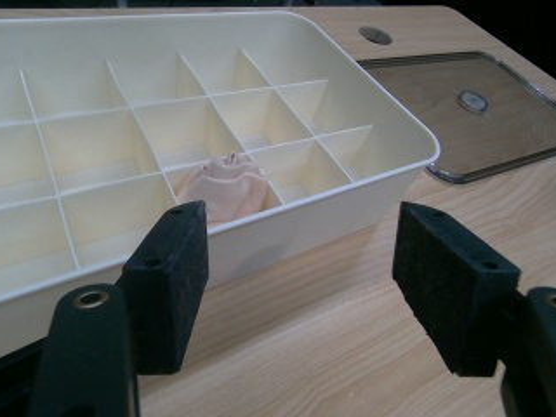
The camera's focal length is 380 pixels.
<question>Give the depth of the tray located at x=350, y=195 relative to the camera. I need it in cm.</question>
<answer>21.8 cm, roughly.</answer>
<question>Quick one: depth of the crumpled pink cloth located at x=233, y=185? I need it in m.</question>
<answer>Maybe 0.214 m.</answer>
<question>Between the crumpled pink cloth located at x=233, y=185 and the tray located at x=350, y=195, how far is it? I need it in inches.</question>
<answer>Roughly 2.6 in in a straight line.</answer>
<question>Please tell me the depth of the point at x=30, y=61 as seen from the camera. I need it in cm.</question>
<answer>Approximately 25.3 cm.</answer>
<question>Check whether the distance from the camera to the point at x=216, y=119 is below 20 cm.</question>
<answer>no</answer>
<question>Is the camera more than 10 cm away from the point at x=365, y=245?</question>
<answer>yes</answer>
